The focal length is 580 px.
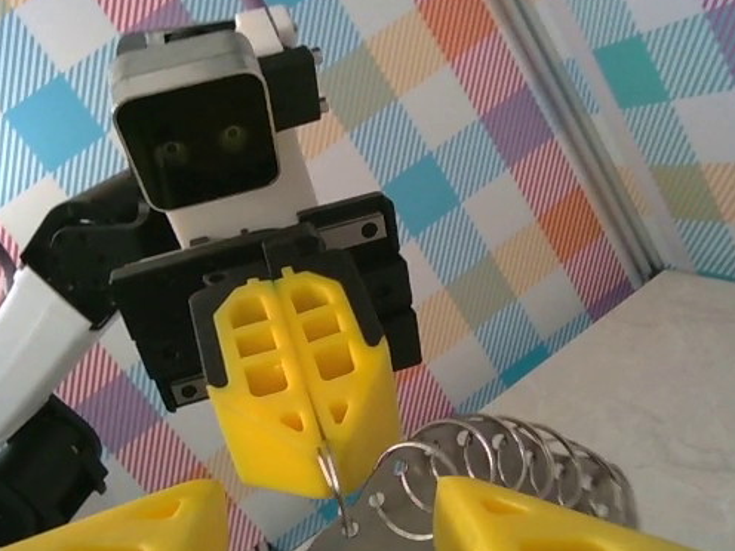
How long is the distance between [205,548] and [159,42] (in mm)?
142

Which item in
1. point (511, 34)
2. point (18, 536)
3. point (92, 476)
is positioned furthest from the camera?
point (511, 34)

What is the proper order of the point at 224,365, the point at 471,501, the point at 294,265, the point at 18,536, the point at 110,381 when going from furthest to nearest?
1. the point at 110,381
2. the point at 18,536
3. the point at 294,265
4. the point at 224,365
5. the point at 471,501

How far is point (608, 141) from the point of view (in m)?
0.861

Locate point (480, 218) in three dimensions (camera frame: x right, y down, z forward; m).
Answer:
(0.165, -0.083, 0.874)

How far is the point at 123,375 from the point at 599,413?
1.992ft

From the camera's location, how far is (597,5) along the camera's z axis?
28.38 inches

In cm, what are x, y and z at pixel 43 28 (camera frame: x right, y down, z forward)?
(-39.4, -30.1, 67.9)

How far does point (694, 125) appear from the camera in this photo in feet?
2.342

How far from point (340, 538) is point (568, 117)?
2.735 feet

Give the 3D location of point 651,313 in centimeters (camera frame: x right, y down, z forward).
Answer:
(38.7, 5.2, 82.6)

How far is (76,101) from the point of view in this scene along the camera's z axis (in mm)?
701

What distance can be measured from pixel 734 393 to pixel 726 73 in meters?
0.333

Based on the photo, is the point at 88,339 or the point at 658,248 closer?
the point at 88,339

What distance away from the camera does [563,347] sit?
34.14 inches

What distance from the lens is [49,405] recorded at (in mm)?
429

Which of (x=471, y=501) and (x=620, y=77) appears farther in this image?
(x=620, y=77)

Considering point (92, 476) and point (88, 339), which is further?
point (92, 476)

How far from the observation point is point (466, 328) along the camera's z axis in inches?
35.23

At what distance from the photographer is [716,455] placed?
582mm

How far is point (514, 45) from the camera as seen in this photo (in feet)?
2.769

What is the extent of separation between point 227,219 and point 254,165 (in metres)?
0.033

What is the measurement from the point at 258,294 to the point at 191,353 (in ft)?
0.170
